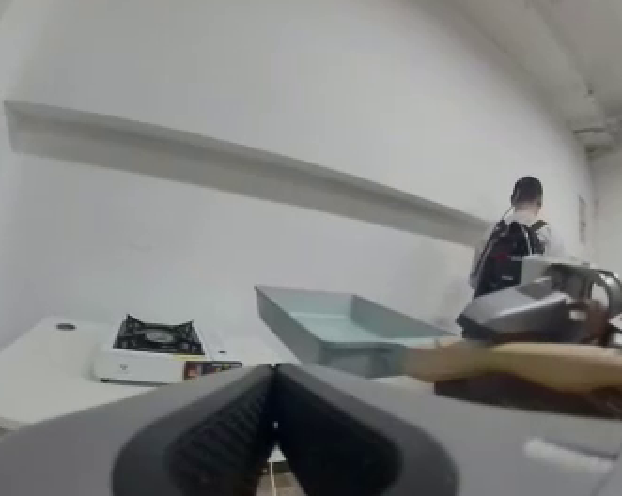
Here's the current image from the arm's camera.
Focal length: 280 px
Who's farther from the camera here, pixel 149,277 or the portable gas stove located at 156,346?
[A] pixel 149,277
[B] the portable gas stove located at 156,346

[A]

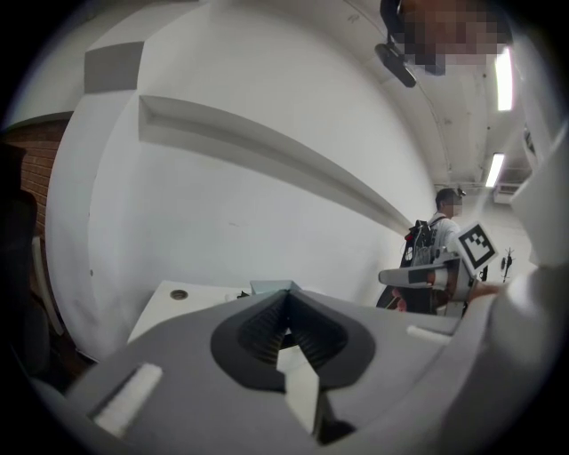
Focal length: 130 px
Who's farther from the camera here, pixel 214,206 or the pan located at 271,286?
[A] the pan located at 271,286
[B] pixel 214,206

[B]

